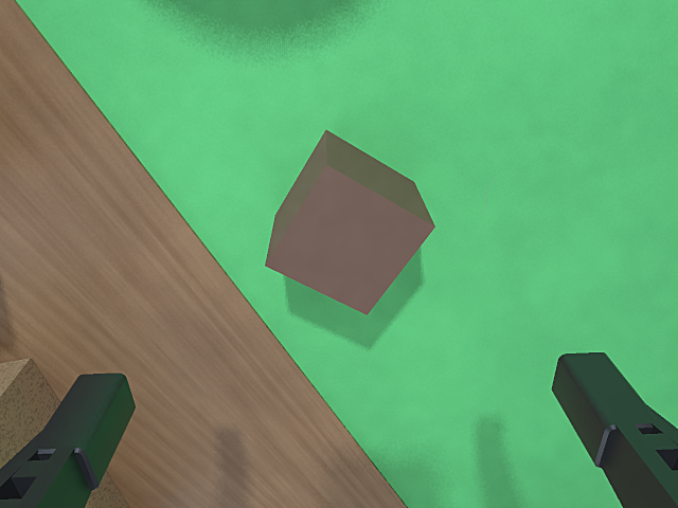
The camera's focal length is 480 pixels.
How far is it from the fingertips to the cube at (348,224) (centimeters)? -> around 4.7 centimeters
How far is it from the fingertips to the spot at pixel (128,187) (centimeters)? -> around 10.6 centimeters
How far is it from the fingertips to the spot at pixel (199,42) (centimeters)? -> around 10.7 centimeters
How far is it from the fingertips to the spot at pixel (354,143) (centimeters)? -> around 8.5 centimeters
